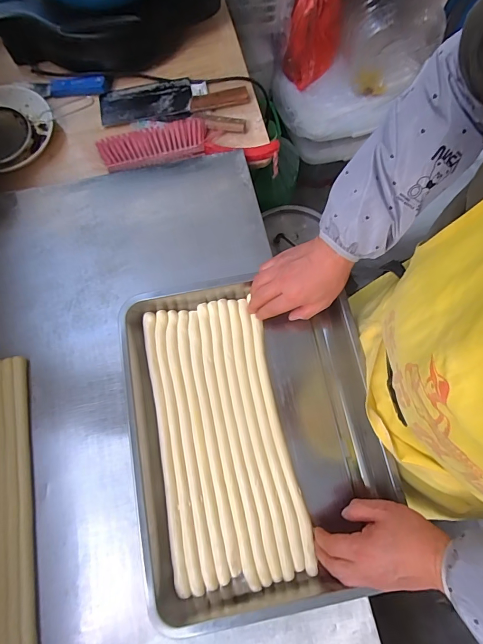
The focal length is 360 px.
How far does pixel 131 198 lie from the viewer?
63.7 centimetres

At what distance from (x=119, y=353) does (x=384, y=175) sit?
434 millimetres

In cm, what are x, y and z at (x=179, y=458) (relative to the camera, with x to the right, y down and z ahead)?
(-9.0, 19.7, 51.2)

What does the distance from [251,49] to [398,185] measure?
924 millimetres

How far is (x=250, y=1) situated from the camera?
3.195 ft

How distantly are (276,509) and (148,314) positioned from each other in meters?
0.338

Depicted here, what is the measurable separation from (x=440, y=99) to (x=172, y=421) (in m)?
0.504

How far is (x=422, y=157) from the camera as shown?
37.6 cm

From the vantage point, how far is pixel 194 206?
0.640 metres

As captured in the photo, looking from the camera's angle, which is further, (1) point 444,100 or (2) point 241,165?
(2) point 241,165

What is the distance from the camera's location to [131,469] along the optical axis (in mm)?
506

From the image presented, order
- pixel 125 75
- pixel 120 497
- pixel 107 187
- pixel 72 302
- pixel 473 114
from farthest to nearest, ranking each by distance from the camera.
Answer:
pixel 125 75, pixel 107 187, pixel 72 302, pixel 120 497, pixel 473 114

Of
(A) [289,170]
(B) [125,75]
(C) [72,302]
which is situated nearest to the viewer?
(C) [72,302]

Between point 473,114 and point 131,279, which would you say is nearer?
point 473,114

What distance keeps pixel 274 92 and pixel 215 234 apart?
76.6 centimetres

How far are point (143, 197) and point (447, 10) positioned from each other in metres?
1.007

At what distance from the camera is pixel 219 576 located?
1.510ft

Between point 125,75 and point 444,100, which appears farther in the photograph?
point 125,75

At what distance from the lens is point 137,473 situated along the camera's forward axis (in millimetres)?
504

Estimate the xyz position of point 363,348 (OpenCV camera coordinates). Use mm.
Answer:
(174, 38, 510)

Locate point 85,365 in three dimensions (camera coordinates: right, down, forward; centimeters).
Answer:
(-24.0, 6.8, 54.7)

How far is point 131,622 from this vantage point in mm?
464

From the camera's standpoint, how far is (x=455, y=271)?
271 mm
